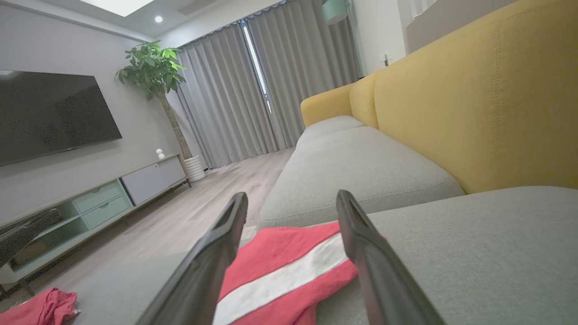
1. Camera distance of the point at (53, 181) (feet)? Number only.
6.1
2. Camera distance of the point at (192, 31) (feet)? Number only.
10.9
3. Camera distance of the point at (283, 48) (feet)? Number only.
10.8
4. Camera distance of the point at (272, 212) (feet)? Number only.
2.1
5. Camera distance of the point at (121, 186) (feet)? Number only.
6.9
